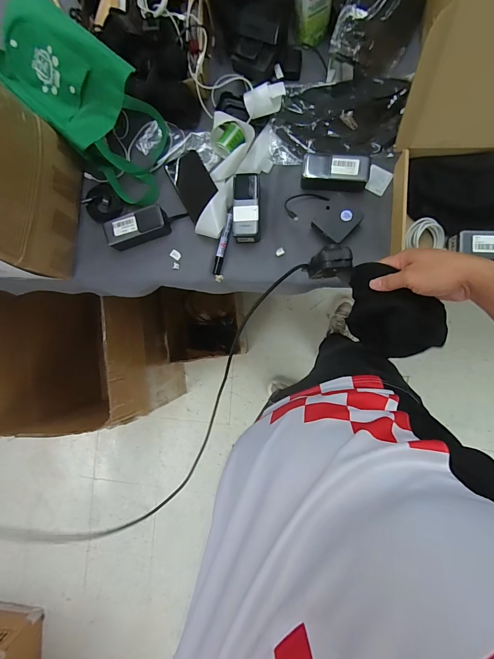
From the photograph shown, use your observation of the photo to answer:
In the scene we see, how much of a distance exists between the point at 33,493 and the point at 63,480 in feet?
0.53

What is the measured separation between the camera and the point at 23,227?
56.9 centimetres

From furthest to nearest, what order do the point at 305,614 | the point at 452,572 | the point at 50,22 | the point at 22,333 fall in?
the point at 22,333
the point at 50,22
the point at 305,614
the point at 452,572

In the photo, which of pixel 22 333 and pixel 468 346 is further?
pixel 468 346

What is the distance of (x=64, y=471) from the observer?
58.33 inches

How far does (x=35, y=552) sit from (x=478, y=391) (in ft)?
6.26

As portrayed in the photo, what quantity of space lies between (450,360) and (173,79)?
1.27 m

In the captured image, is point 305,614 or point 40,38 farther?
point 40,38

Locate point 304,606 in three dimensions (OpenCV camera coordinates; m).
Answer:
(0.033, 0.160, 0.194)

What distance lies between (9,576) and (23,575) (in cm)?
9.7

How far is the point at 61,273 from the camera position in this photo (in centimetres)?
69.9

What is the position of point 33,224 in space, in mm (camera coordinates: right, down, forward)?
(-392, -194, 588)

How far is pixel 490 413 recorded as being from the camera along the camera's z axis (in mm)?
1212

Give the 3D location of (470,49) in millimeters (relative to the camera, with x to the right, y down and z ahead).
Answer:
(392, -493, 564)

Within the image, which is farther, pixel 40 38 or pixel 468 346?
pixel 468 346

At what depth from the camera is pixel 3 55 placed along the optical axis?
67.3 centimetres

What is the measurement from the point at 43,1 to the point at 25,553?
1.84m

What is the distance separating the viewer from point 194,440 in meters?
1.44

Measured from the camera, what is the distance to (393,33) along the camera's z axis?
24.14 inches

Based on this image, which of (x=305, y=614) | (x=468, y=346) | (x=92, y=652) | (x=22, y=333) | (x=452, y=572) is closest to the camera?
(x=452, y=572)

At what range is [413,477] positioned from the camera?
0.27 m

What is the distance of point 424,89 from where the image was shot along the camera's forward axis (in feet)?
1.62

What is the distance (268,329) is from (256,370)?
183mm
